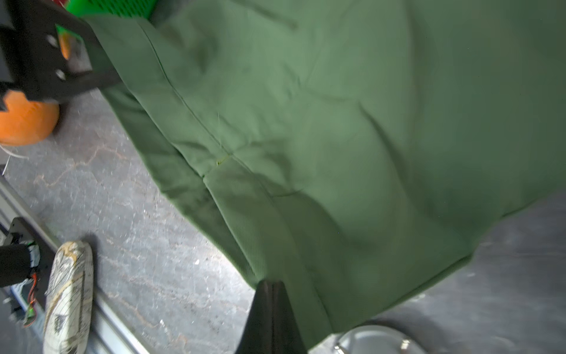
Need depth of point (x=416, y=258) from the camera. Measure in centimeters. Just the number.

16.8

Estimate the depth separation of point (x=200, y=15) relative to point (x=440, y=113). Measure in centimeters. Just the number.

8.0

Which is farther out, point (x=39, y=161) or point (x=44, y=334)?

point (x=39, y=161)

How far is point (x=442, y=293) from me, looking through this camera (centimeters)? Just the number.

16.9

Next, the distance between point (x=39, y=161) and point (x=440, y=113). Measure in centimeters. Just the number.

65.1

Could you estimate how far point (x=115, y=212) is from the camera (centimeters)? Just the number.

31.0

